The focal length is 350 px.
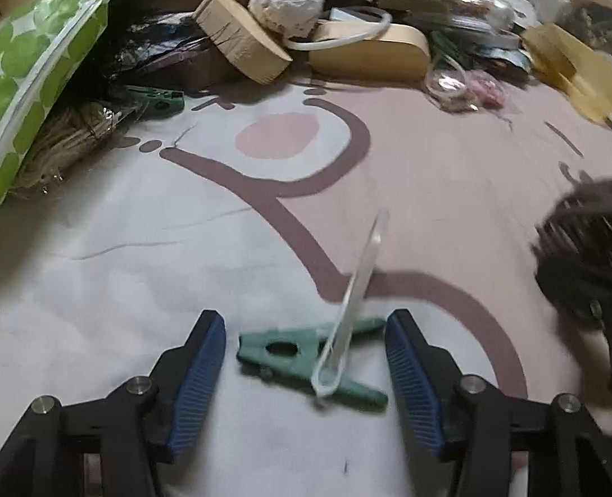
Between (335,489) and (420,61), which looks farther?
(420,61)

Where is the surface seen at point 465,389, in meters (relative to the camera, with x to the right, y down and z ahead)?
(0.039, 0.035, 0.074)

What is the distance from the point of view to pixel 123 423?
0.064m

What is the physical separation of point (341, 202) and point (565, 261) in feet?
0.338

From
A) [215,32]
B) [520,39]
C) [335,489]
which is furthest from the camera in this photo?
[520,39]

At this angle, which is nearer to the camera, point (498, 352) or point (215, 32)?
point (498, 352)

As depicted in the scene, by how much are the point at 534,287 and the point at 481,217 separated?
4.1 cm

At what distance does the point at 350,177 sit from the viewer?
16.2cm

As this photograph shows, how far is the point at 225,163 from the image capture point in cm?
17.1

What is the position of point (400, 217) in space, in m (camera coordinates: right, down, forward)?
(0.041, -0.013, 0.146)

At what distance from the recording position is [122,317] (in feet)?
0.393

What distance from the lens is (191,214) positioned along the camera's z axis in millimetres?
150

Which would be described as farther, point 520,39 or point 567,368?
point 520,39

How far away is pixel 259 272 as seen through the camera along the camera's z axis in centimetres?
13.3

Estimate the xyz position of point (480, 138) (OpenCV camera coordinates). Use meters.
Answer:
(0.105, -0.064, 0.181)

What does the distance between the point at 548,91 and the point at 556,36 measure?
0.086m

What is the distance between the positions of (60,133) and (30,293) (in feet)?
0.303

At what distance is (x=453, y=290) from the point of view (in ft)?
0.409

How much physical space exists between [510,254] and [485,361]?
5.2 cm

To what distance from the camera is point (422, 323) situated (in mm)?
118

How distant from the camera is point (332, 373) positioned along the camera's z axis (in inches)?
4.23

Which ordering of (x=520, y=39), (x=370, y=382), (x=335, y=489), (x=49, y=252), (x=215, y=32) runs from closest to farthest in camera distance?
(x=335, y=489) < (x=370, y=382) < (x=49, y=252) < (x=215, y=32) < (x=520, y=39)

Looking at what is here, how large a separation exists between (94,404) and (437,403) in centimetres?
8.6
